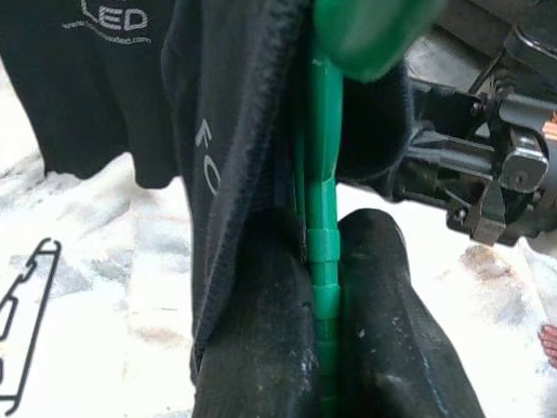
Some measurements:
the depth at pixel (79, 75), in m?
0.695 metres or so.

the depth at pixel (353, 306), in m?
0.067 metres or so.

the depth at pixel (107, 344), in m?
0.847 metres or so.

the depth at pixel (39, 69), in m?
0.684 metres or so.

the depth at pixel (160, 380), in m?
0.817 metres or so.

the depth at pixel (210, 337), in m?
0.065 metres or so.

